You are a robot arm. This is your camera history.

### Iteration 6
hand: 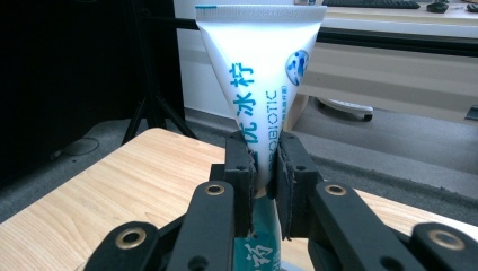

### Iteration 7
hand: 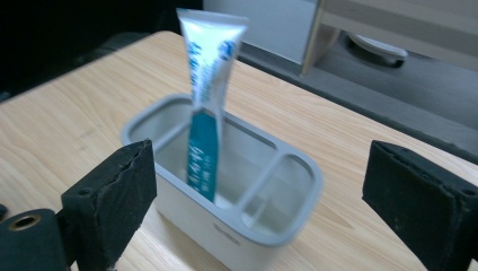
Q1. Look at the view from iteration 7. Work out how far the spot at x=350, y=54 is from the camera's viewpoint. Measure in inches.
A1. The range from the camera to the spot at x=350, y=54 is 68 inches.

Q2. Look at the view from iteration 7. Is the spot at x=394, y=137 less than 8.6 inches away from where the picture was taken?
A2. No.

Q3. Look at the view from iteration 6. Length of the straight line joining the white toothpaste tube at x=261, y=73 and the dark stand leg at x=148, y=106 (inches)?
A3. The white toothpaste tube at x=261, y=73 and the dark stand leg at x=148, y=106 sit about 58 inches from each other.

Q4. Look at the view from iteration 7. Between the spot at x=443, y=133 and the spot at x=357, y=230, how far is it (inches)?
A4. The Euclidean distance from the spot at x=357, y=230 to the spot at x=443, y=133 measures 53 inches.

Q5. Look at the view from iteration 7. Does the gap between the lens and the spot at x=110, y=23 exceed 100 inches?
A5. No.

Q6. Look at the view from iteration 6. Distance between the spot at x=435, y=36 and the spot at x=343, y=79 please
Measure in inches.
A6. Measured in 3D, the distance from the spot at x=435, y=36 to the spot at x=343, y=79 is 19 inches.

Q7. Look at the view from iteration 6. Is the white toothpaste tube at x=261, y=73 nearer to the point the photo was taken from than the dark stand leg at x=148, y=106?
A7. Yes.

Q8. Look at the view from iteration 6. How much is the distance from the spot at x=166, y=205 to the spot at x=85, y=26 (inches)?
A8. The estimated distance from the spot at x=85, y=26 to the spot at x=166, y=205 is 52 inches.

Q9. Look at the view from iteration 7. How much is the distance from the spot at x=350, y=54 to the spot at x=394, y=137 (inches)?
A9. The straight-line distance between the spot at x=350, y=54 and the spot at x=394, y=137 is 63 inches.

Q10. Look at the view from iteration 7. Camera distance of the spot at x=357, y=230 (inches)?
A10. The depth of the spot at x=357, y=230 is 10 inches.

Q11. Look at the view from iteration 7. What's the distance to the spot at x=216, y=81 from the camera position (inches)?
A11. Measured from the camera, the spot at x=216, y=81 is 7 inches away.

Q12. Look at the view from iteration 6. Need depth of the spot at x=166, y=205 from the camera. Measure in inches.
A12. Relative to the camera, the spot at x=166, y=205 sits at a depth of 14 inches.

